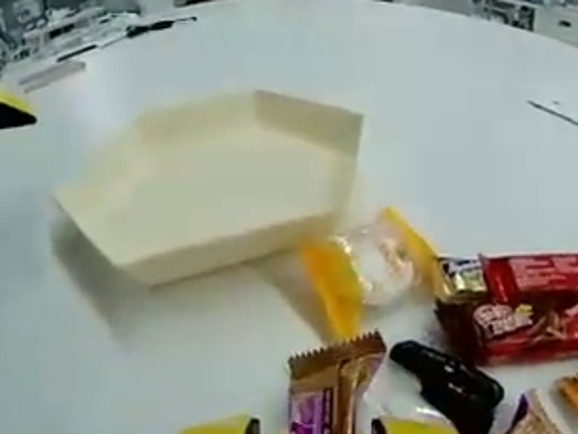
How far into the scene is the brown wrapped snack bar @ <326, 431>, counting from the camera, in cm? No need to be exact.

11 cm

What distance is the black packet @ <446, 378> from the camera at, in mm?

138 mm

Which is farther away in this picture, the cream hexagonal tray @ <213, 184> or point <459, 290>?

The cream hexagonal tray @ <213, 184>

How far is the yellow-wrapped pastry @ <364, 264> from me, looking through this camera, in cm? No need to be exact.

18 cm

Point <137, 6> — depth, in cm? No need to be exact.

517 cm

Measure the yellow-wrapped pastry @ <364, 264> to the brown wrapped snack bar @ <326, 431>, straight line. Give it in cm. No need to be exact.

8 cm

